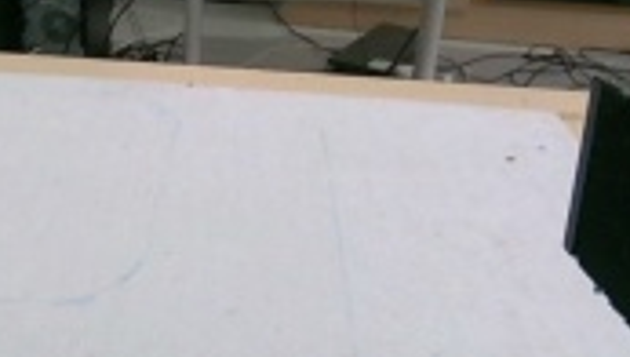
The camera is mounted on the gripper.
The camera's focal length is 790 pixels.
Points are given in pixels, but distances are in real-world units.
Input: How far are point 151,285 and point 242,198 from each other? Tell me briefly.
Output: ~7.0 centimeters
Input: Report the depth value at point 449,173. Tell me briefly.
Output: Point 449,173 sits about 37.4 centimeters away.
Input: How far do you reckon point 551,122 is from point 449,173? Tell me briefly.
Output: approx 9.6 centimeters
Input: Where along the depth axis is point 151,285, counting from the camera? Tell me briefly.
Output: Close to 27.4 centimeters.
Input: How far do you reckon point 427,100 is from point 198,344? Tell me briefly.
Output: My estimate is 24.3 centimeters.
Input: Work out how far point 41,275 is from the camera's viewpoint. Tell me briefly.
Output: Close to 27.0 centimeters.
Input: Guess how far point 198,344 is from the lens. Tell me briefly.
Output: About 25.1 centimeters.
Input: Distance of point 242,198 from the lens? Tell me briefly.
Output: It's roughly 33.3 centimeters from the lens.
